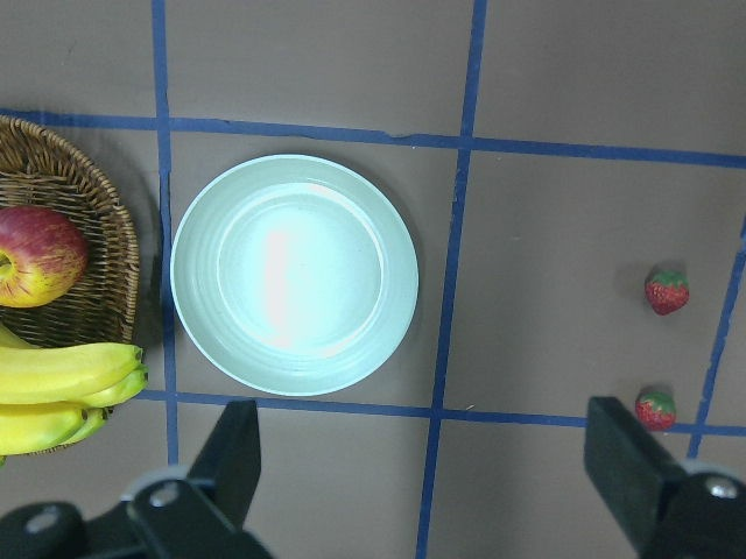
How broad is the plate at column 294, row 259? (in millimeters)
~197 millimeters
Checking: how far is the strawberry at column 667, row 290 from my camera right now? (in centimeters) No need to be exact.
~43 centimeters
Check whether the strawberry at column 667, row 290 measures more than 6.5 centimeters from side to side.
No
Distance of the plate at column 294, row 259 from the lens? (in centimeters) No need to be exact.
~45 centimeters
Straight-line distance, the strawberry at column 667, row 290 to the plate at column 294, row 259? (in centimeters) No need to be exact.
~30 centimeters
